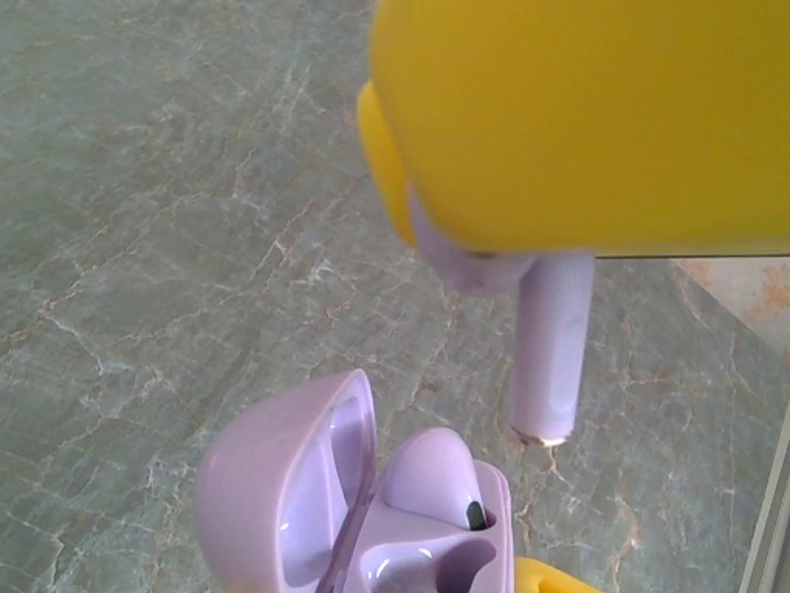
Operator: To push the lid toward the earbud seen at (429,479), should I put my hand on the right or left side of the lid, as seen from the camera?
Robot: left
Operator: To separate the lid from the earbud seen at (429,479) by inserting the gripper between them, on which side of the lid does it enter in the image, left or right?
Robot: right
